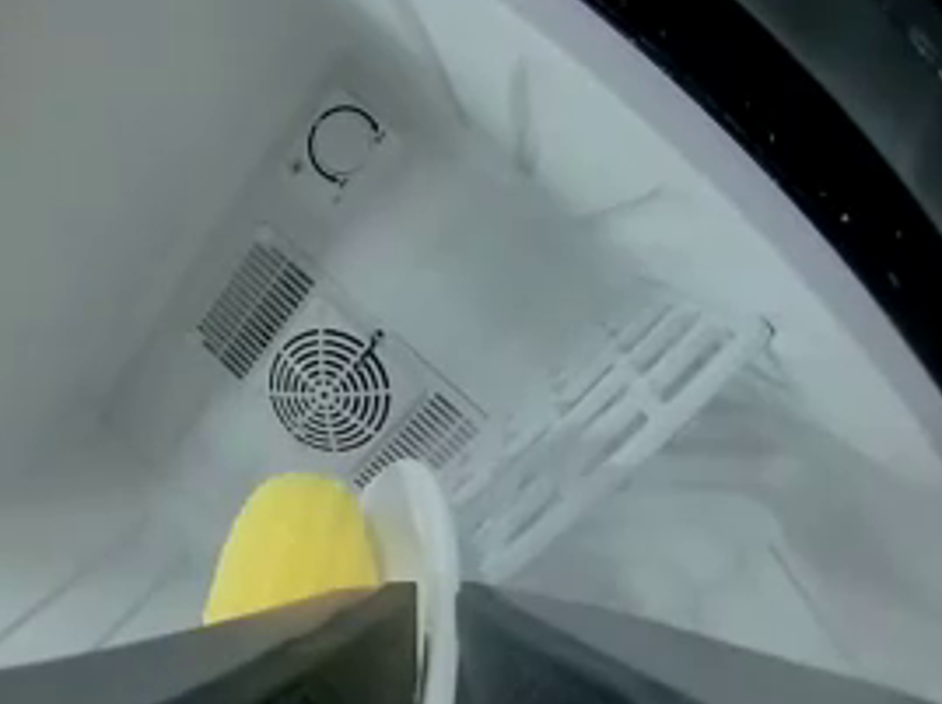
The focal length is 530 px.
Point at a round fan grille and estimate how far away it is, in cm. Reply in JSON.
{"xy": [327, 376], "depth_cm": 33.6}
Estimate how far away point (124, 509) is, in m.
0.34
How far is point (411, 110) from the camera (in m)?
0.30
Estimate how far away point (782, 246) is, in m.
0.10
